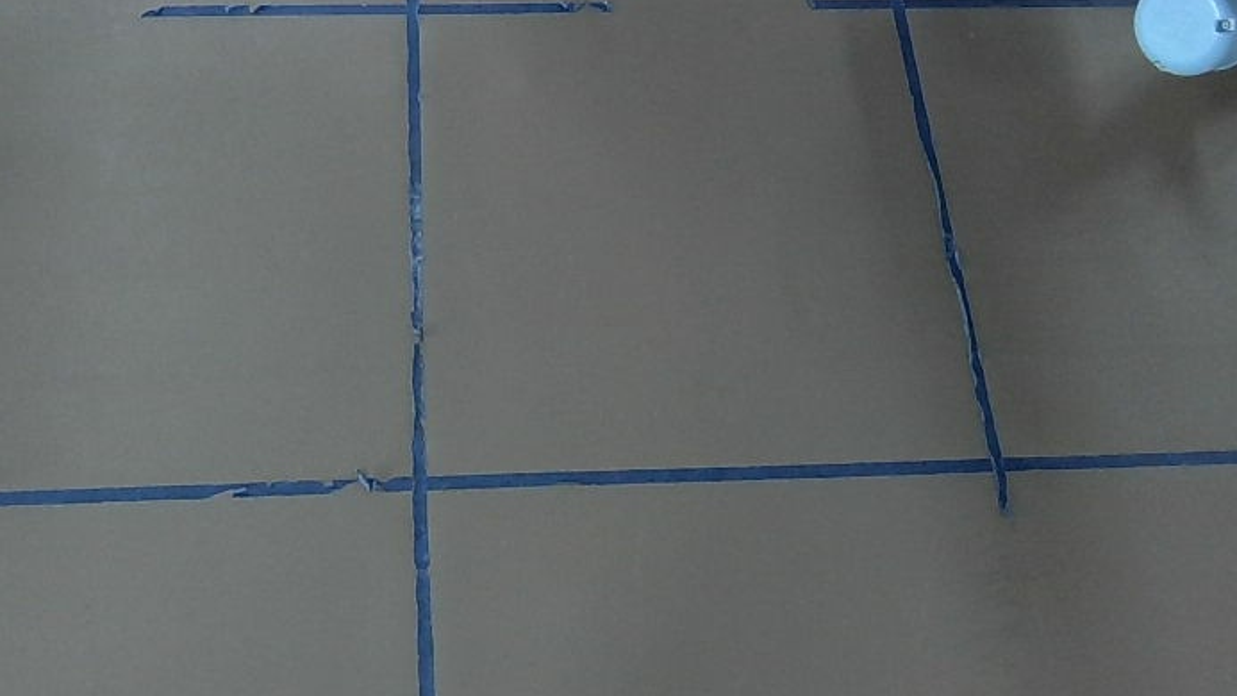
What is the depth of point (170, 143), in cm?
93.6
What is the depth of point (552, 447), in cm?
85.0
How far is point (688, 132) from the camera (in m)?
0.961
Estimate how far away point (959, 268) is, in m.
0.921
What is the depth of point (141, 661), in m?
0.781
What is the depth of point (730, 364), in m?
0.883
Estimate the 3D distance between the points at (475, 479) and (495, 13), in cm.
39.7
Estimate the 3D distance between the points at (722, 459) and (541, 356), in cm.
14.5
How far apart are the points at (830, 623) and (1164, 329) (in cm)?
35.3
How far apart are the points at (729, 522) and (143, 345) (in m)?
0.427
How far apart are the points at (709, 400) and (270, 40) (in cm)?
44.9
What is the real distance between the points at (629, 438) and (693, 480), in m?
0.053
